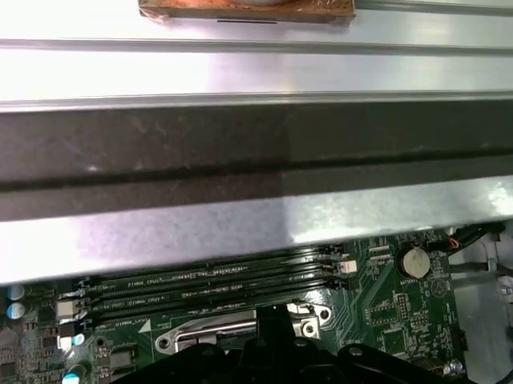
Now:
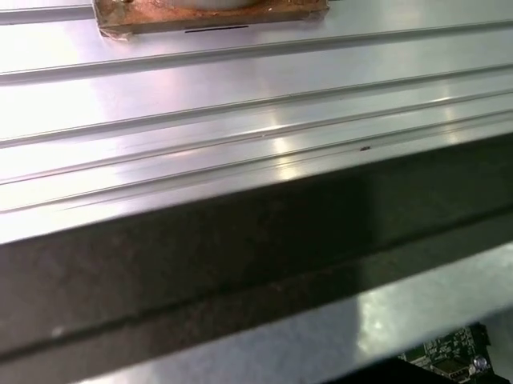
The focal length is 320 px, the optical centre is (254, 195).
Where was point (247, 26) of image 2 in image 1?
[275, 22]
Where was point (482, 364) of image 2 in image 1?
[458, 368]
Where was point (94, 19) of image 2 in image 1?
out of view
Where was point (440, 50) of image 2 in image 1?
[457, 68]
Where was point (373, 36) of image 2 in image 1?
[394, 47]
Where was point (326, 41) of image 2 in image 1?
[349, 46]
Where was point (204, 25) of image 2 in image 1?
[236, 16]
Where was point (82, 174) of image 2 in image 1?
hidden
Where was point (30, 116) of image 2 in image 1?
[65, 80]
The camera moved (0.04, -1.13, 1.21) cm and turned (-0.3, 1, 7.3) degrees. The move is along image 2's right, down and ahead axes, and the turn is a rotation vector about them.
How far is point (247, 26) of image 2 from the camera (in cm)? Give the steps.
Same point in image 1: (275, 22)
Lens distortion: small
Corrected for the turn = (275, 22) rotated by (0.3, -1, -7.3) degrees = (247, 19)
Parallax in y = 19 − 26 = -7 px, too small to triangulate
Estimated depth ≈ 22.1 cm
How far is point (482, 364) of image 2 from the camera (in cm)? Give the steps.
Same point in image 1: (458, 368)
Lens distortion: small
Corrected for the turn = (458, 368) rotated by (0.3, -1, -7.3) degrees = (470, 337)
Parallax in y = 337 − 364 = -27 px
Pixels from centre = 337 − 195 = 142 px
Depth = (focal length × move down − pixels from centre × move ahead) / parallax = (320 × (-1.13) − 142 × 1.21) / (-27) = (-361.6 − 171.82) / (-27) = -533.42 / (-27) = 19.8 cm
